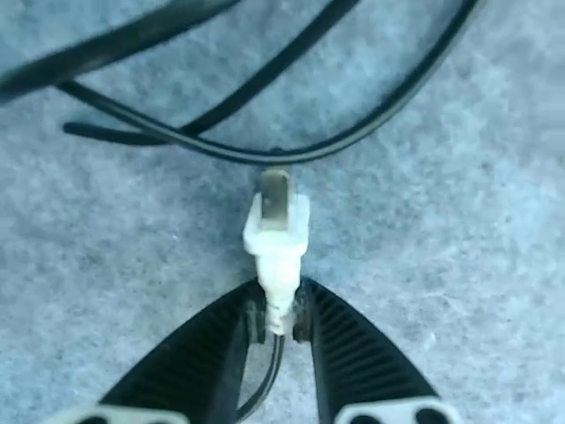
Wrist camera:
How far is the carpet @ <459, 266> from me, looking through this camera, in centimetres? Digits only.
12.5
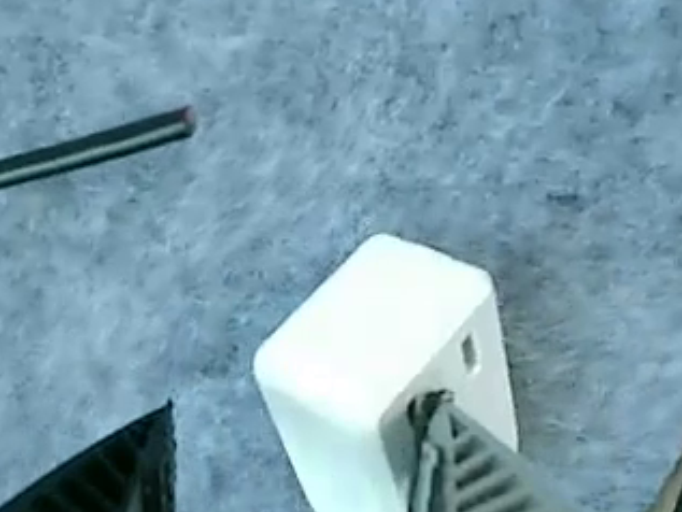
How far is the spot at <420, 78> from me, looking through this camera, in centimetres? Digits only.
13.7
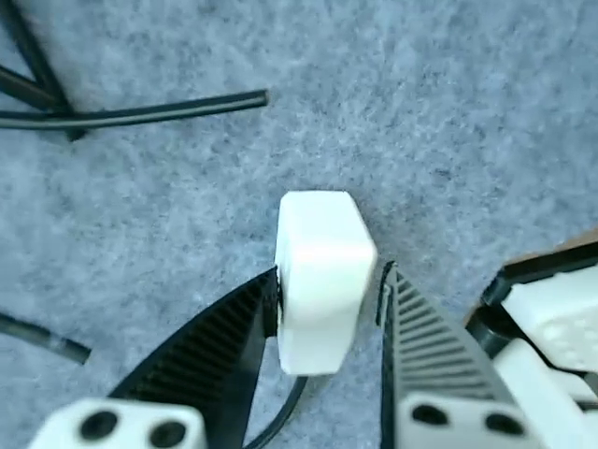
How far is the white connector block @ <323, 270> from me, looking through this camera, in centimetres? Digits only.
10.3
